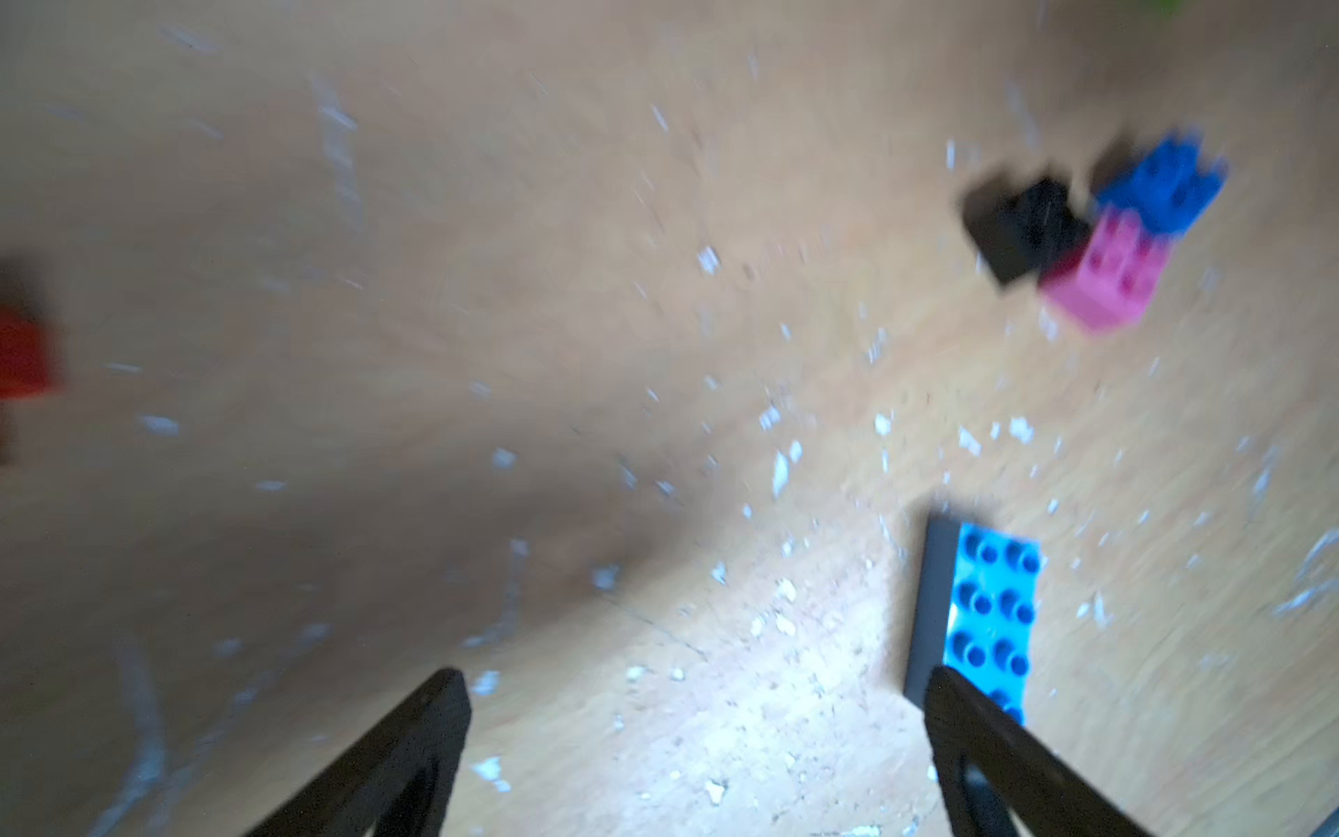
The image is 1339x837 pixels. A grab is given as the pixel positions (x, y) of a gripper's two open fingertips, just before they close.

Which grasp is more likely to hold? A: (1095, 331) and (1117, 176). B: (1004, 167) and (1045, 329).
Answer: B

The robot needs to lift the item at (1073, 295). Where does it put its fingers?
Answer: [[1077, 174], [1135, 332]]

